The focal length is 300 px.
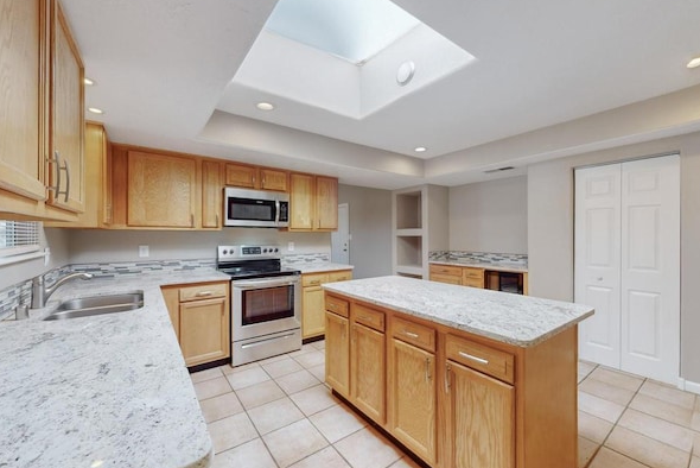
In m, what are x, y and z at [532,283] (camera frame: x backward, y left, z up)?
(-3.54, -2.09, -0.57)

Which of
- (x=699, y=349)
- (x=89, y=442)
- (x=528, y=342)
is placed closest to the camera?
(x=89, y=442)

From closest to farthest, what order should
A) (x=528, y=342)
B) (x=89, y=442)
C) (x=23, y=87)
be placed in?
(x=89, y=442) → (x=23, y=87) → (x=528, y=342)

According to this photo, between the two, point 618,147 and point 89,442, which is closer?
point 89,442

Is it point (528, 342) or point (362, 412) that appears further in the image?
point (362, 412)

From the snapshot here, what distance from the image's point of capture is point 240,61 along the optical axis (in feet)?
5.00

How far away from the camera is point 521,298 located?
6.26 ft

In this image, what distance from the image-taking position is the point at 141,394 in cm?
79

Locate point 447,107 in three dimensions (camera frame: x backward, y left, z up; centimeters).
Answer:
(-251, -80, 104)

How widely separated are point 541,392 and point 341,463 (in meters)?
1.13

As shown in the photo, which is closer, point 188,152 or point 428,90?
point 428,90

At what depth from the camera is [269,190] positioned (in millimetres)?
3461

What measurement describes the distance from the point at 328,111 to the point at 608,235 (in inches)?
116

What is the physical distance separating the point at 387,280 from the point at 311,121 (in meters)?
1.59

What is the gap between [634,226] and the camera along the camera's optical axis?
113 inches

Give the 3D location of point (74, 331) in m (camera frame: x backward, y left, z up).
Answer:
(-1.27, 1.22, -0.43)

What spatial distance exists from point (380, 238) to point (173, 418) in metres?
5.34

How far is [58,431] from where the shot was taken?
24.5 inches

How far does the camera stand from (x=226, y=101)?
2.33 meters

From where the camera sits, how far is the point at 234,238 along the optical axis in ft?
11.5

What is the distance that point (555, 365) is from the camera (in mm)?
1430

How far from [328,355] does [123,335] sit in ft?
4.94

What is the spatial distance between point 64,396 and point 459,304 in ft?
5.54
